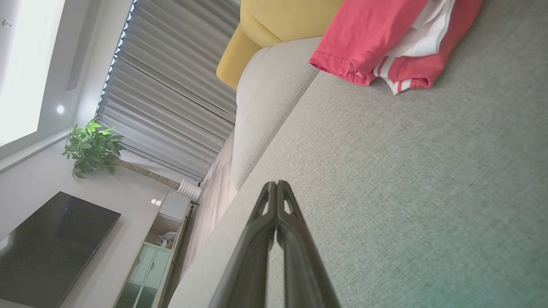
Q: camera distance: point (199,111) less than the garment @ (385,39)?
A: No.
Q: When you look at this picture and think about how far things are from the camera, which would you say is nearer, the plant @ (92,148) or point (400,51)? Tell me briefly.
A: It's point (400,51).
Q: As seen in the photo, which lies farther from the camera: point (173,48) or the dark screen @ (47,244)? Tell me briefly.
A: It would be point (173,48).
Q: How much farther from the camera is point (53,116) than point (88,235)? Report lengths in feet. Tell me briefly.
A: Estimated 2.3 feet.
